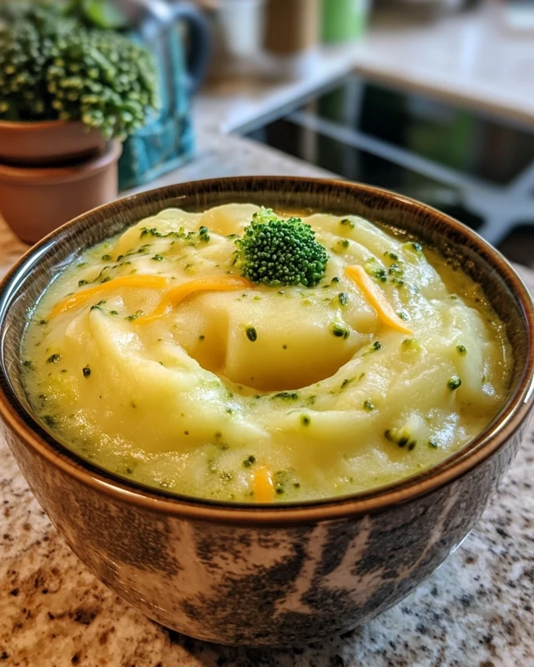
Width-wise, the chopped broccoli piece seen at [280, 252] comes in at 0.026 metres.
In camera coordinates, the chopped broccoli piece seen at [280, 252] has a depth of 0.282 metres.
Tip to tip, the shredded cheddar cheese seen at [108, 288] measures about 0.035 metres.
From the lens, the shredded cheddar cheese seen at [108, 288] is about 0.290 metres away.
